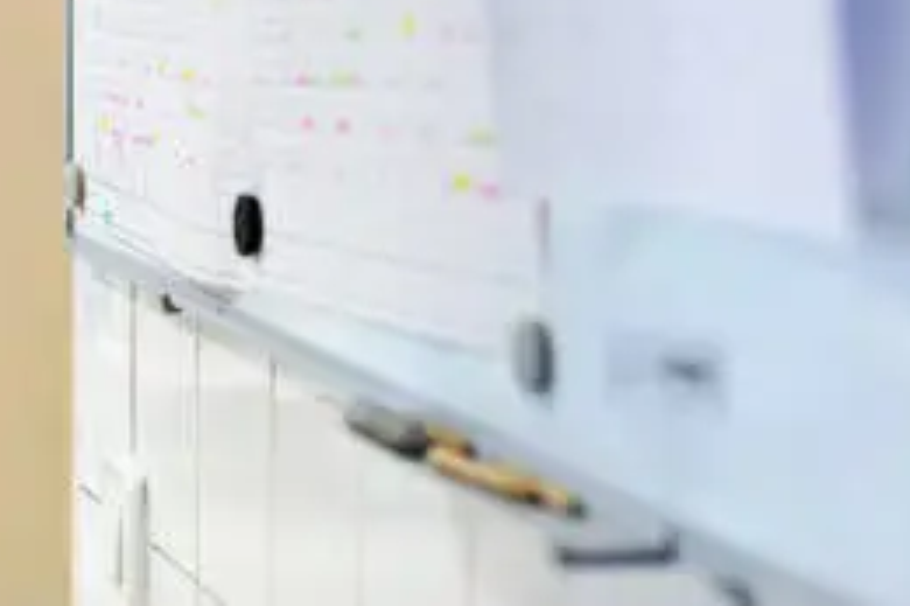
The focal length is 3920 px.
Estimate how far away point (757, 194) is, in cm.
138.0
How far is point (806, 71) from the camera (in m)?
1.349
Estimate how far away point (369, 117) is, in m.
1.708
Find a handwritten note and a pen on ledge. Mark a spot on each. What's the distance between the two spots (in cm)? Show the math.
Handwritten note: pixel (369, 12), depth: about 170.4 cm
Pen on ledge: pixel (460, 460), depth: about 161.5 cm
Gap across the image: about 18.5 cm
Depth gap = 170.4 - 161.5 = 8.9 cm
Straight-line distance = sqrt(gap across the image^2 + depth gap^2) = sqrt(18.5^2 + 8.9^2) = 20.5 cm
